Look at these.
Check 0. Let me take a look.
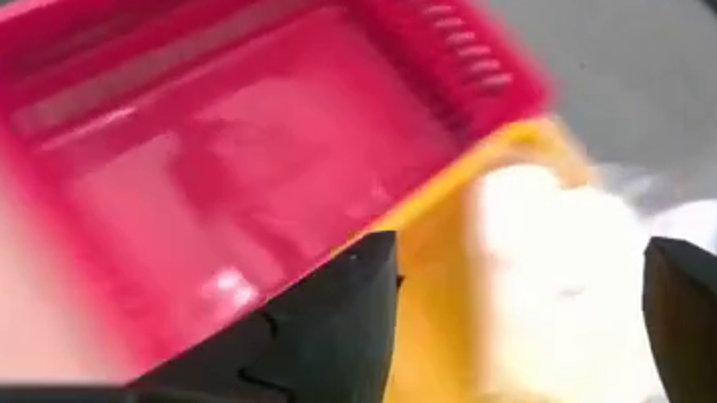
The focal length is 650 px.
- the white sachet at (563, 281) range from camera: 17.9 cm.
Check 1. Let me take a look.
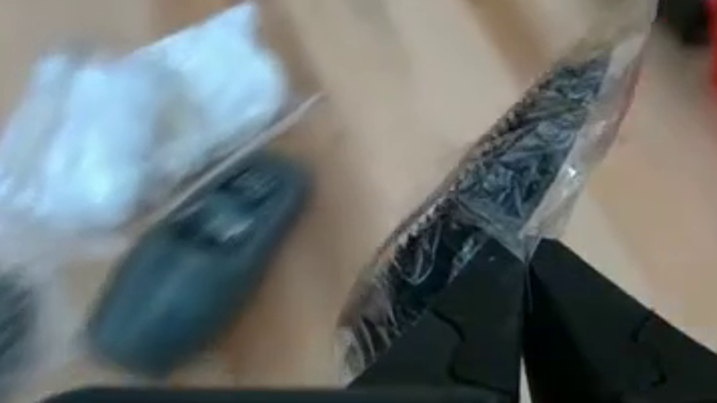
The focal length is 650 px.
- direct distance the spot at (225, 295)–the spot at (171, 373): 3.3 cm.
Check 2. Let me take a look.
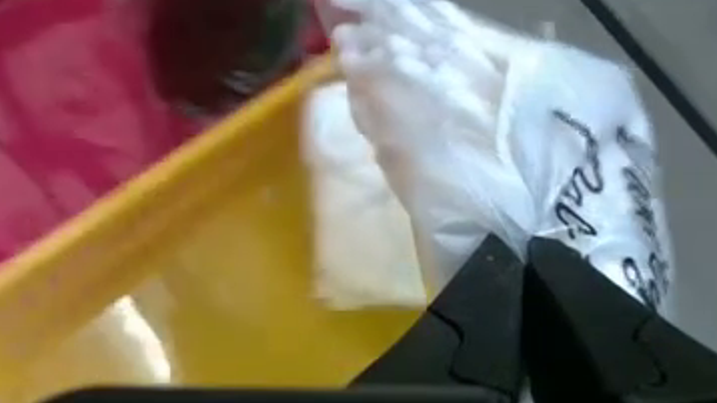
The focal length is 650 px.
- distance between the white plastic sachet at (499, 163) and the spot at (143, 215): 12.6 cm.
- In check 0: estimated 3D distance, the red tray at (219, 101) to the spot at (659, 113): 137.9 cm.
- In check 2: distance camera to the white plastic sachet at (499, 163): 10.9 cm.
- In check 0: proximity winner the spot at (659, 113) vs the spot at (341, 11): The spot at (341, 11).
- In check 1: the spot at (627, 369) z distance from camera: 6.1 cm.
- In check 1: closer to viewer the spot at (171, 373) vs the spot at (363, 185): The spot at (171, 373).
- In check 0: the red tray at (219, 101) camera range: 25.3 cm.
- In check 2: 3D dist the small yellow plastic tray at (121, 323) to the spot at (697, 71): 196.0 cm.
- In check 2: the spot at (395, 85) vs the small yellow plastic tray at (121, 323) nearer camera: The spot at (395, 85).
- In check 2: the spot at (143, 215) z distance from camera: 20.2 cm.
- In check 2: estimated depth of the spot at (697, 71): 180.3 cm.
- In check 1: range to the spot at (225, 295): 25.8 cm.
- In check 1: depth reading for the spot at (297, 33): 37.6 cm.
